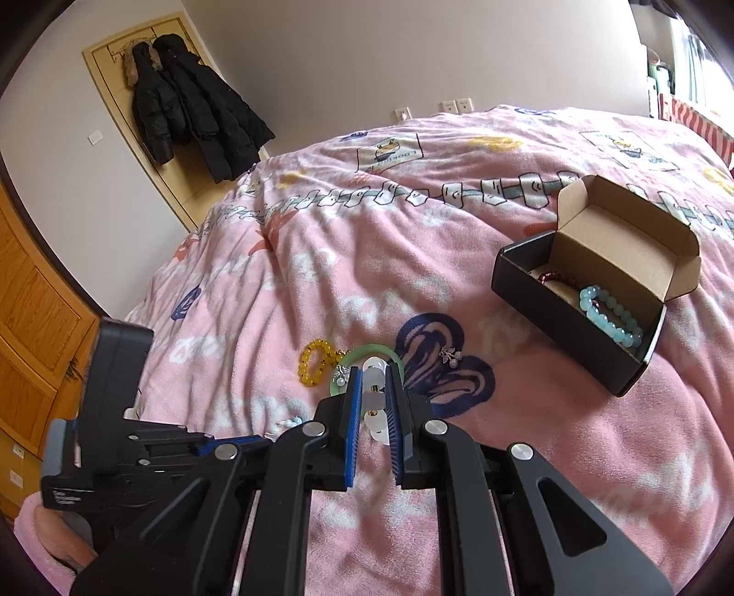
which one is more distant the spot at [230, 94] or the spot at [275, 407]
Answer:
The spot at [230, 94].
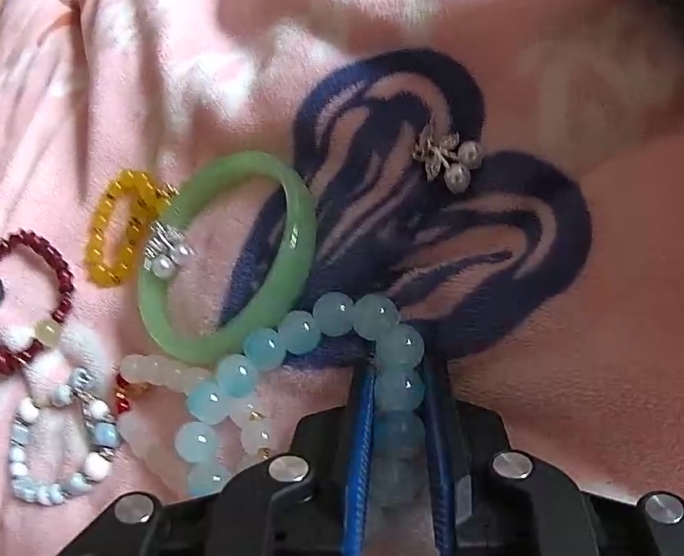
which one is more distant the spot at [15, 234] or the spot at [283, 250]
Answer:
The spot at [15, 234].
